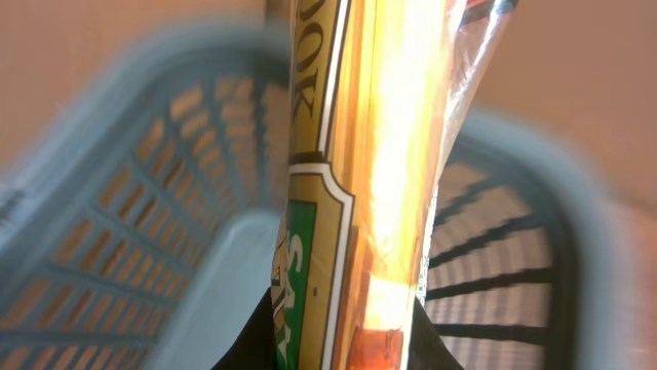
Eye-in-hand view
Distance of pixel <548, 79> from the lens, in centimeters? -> Close to 43.6 centimeters.
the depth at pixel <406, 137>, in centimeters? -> I'd say 5.9 centimeters.
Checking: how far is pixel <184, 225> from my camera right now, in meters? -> Close to 0.307 meters.
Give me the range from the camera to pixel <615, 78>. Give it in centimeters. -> Roughly 39.9 centimeters from the viewpoint.
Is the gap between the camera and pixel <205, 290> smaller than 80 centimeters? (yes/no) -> yes
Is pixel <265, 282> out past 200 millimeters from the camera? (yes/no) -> yes
